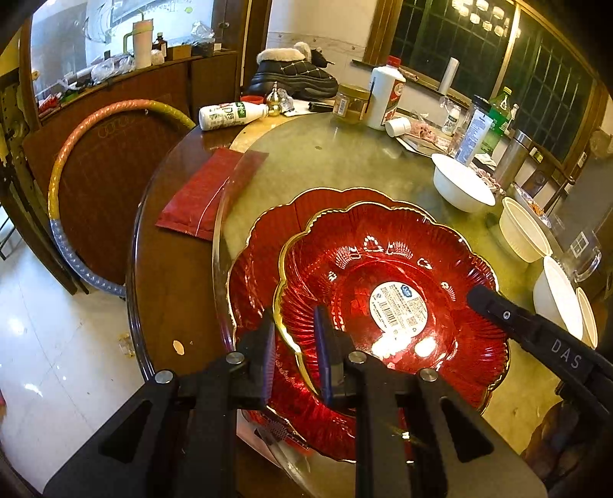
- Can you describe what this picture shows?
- A black gripper is in front of two red scalloped dishes with gold-coloured rims on a cluttered table, with white bowls, bottles and other items around them.
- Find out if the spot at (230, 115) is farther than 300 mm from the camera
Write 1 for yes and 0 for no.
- 1
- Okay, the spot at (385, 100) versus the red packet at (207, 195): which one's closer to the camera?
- The red packet is closer.
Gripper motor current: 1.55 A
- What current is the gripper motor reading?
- 1.55 A
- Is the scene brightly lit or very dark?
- Brightly lit
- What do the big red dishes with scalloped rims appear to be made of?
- They appear to be made of shiny, translucent red glass or plastic.
